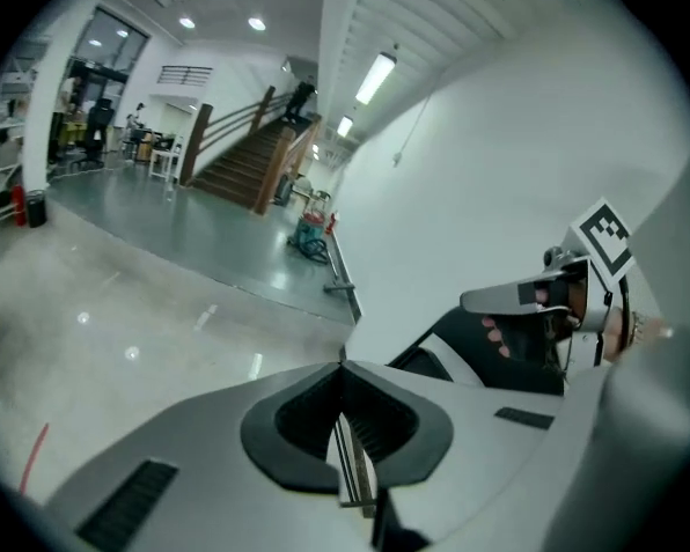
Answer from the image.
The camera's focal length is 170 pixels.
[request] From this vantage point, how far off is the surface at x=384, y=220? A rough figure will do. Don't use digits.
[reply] One hundred forty-two centimetres
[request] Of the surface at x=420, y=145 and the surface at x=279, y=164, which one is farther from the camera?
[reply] The surface at x=279, y=164
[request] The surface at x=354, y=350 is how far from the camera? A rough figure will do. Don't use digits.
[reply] One hundred eleven centimetres
